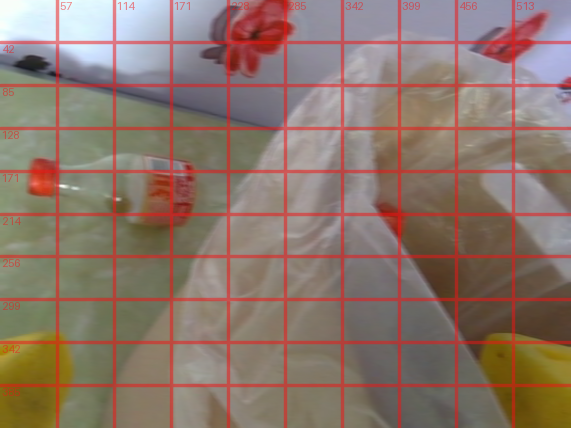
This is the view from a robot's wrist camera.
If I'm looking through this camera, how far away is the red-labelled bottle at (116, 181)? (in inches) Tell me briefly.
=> It's roughly 14 inches from the lens.
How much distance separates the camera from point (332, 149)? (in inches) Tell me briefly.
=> Roughly 3 inches.
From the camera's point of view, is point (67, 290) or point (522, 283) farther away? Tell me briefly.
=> I'd go with point (67, 290).
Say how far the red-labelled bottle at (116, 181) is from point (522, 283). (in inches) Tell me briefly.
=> 12 inches or so.
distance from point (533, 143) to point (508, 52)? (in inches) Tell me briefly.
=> About 17 inches, straight-line.
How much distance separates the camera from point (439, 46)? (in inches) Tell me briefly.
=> Looks like 6 inches.
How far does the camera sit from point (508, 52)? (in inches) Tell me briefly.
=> About 22 inches from the camera.
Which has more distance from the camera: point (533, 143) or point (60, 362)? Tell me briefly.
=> Point (533, 143) is further.
